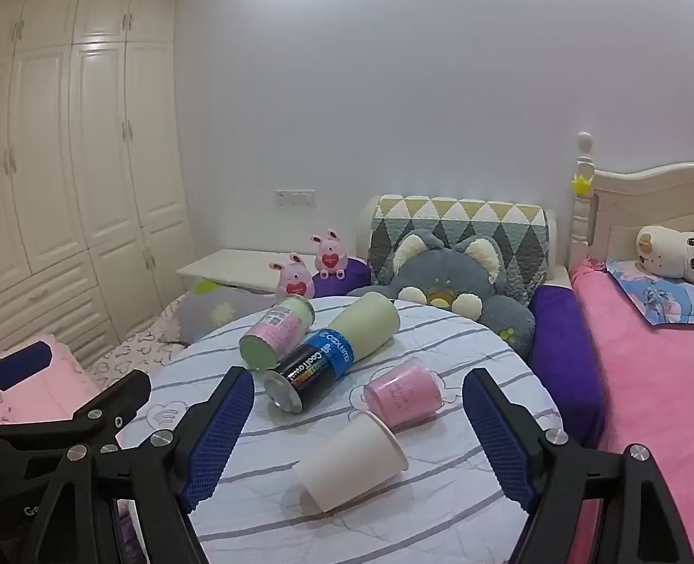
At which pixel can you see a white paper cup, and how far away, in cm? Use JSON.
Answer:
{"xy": [350, 462], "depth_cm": 24.2}

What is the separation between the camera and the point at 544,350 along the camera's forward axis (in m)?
0.67

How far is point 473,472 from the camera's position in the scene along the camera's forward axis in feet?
0.86

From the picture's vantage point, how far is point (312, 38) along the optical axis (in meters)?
1.18

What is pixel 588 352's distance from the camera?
59.7cm

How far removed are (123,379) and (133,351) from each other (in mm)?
1447

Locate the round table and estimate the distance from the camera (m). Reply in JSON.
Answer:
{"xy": [363, 549], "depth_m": 0.201}

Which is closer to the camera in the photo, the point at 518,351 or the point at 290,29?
the point at 518,351

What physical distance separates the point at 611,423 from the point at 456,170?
102.7 centimetres

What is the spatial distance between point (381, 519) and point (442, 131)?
124.4 cm

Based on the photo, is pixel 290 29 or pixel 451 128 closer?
pixel 451 128

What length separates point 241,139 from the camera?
5.211 ft

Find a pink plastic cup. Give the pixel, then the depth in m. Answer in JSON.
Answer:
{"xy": [405, 397], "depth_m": 0.319}

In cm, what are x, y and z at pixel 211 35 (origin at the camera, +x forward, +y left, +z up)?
(139.4, 81.5, 145.7)

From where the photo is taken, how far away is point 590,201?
3.046 feet

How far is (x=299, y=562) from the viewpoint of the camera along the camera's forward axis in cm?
19.2

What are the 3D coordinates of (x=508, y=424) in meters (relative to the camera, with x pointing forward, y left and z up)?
(0.079, -0.046, -0.041)

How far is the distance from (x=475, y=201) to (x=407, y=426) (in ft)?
3.36

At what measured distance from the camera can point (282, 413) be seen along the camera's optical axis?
0.37m

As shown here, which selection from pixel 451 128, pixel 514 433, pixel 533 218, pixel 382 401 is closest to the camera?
pixel 514 433
